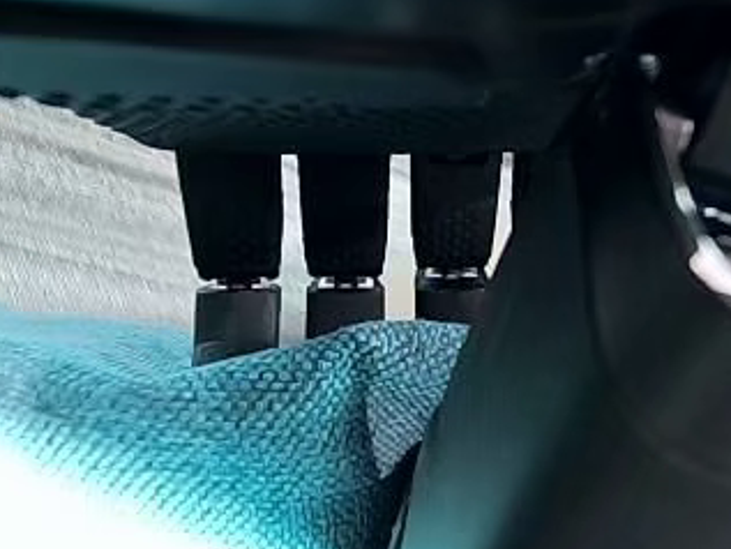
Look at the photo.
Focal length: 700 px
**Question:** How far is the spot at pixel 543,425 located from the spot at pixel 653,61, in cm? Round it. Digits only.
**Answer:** 4

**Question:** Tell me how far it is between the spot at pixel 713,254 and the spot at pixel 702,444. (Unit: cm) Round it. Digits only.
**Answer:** 2

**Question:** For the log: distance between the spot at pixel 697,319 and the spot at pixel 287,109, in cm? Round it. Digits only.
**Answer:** 5

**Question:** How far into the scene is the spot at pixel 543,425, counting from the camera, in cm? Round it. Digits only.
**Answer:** 8

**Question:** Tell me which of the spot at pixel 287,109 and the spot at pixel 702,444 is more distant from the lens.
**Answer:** spot at pixel 287,109

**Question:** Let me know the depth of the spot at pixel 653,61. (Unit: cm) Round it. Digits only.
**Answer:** 7

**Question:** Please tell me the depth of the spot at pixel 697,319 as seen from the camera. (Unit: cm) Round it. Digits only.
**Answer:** 6

